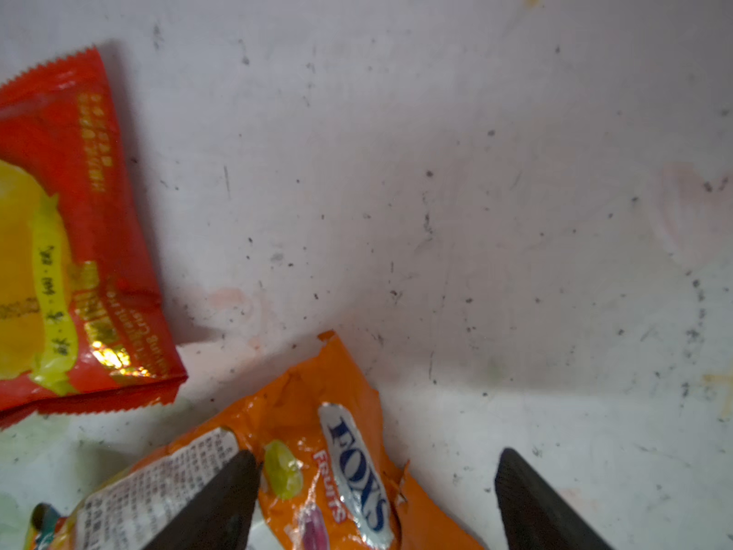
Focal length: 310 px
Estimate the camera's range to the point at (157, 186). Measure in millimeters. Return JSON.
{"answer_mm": 108}
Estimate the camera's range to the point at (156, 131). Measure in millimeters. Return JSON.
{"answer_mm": 105}
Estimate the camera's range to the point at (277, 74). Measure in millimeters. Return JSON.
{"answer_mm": 101}
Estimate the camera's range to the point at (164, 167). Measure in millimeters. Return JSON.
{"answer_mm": 107}
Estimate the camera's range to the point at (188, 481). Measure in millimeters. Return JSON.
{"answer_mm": 98}
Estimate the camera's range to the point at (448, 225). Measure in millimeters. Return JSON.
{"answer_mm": 107}
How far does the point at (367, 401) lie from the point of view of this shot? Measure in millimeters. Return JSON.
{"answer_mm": 109}
